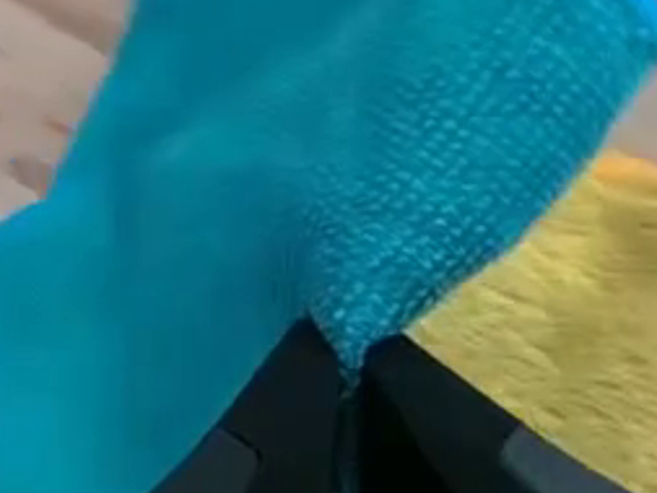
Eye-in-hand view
- Is it the case that point (523, 53) is closer to the camera than point (528, 242)? True or false?
- true
- How far back from the lens is point (325, 478)?
- About 6.7 centimeters.
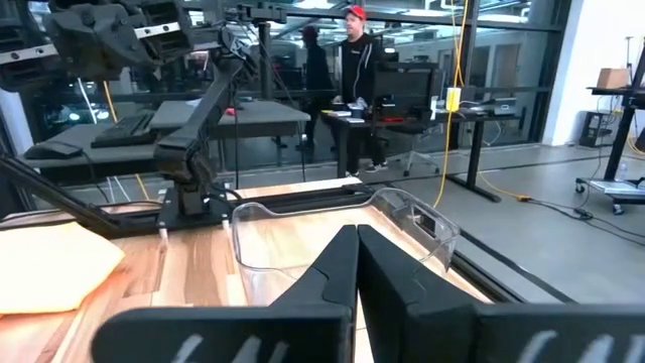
- Is it the case that point (561, 24) is closer to the camera than point (99, 133)? True or false?
- false
- How far back from the lens is point (602, 137)?
- About 489.8 centimeters.
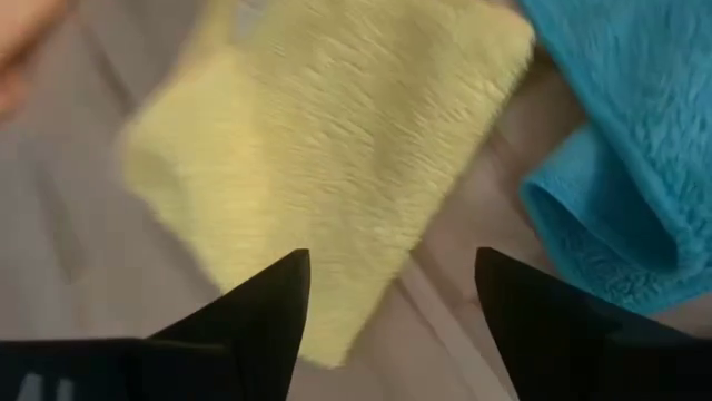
- Is it the case that point (679, 146) is closer to the camera than point (61, 150)? True or false?
- true
- How far back from the lens is point (296, 262)?
- About 9.1 centimeters.
